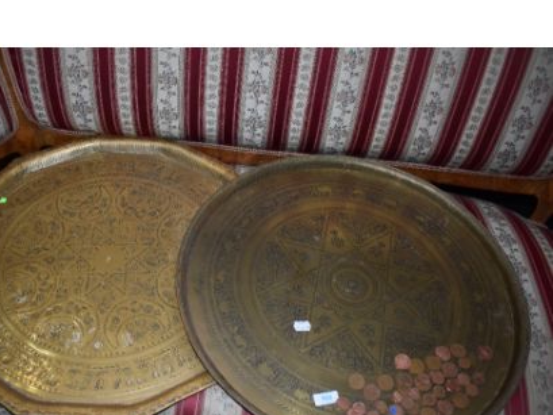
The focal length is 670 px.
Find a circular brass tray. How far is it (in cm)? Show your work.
Location: (352, 306)
Edges: (187, 233), (517, 381)
Size in pixels = √((517 - 187)² + (381 - 233)²) = 362 px
Physical size ≈ 57.0 cm
Depth = focal length × physical size / size in pixels = 670 × 57.0 / 362 = 105.5 cm
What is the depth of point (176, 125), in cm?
129.1
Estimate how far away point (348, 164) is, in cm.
120.0
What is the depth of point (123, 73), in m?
1.231
